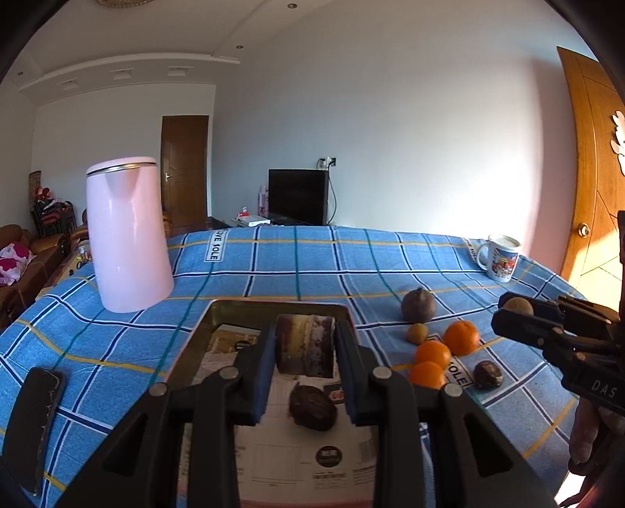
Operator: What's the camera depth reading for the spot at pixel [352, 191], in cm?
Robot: 165.4
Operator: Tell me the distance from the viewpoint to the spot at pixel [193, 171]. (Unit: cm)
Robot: 374.3
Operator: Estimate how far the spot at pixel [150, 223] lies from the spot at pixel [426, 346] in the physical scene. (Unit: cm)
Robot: 38.0
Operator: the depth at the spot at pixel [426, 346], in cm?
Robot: 21.1
